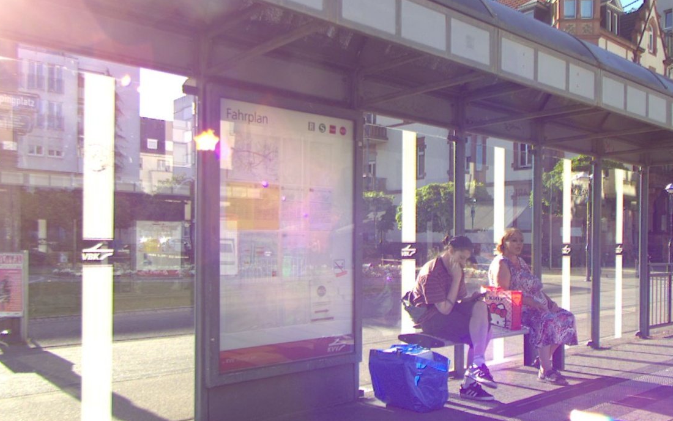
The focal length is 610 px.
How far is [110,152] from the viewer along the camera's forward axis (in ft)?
11.8

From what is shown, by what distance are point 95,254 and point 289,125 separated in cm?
160

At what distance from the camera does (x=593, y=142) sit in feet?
23.7

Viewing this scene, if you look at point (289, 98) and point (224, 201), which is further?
point (289, 98)

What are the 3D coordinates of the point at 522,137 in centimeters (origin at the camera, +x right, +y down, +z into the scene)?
(190, -72, 623)

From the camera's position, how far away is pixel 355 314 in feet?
15.2

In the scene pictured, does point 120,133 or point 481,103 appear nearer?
point 120,133

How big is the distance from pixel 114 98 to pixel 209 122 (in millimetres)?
577

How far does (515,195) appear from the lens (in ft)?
124

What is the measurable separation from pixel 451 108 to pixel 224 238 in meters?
2.66

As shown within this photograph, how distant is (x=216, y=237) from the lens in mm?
3868

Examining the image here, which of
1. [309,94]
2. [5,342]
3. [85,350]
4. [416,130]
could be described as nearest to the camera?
[309,94]

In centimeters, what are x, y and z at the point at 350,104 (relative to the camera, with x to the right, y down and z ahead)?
(11, -79, 477)

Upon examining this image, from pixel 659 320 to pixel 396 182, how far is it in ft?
121

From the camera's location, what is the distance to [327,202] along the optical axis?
4.52 meters

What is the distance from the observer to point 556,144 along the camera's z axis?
6.69 metres

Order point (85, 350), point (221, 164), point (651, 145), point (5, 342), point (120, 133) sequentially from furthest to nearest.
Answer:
1. point (5, 342)
2. point (85, 350)
3. point (651, 145)
4. point (221, 164)
5. point (120, 133)

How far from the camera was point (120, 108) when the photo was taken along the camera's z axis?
361 centimetres

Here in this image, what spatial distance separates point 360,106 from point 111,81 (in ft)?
6.20

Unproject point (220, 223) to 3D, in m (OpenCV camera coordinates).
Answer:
(-0.74, 0.08, 3.88)

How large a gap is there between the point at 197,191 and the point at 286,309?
1023 millimetres

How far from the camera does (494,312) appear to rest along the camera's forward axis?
4.75 metres

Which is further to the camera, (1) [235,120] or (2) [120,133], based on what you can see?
(1) [235,120]
